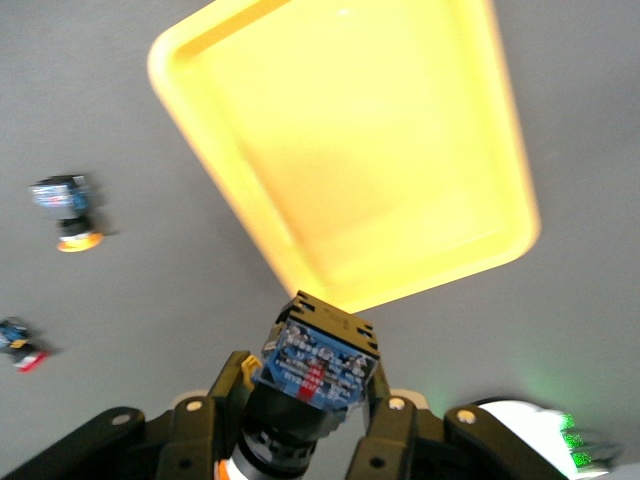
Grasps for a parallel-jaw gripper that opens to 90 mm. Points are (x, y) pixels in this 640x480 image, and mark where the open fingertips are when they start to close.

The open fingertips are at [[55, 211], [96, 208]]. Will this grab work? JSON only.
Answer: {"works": true}

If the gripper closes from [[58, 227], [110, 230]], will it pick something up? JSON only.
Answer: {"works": true}

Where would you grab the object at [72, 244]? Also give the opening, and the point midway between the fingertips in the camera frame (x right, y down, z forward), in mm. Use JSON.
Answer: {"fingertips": [[34, 169], [101, 214]], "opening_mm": 76, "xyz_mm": [-273, -53, 412]}

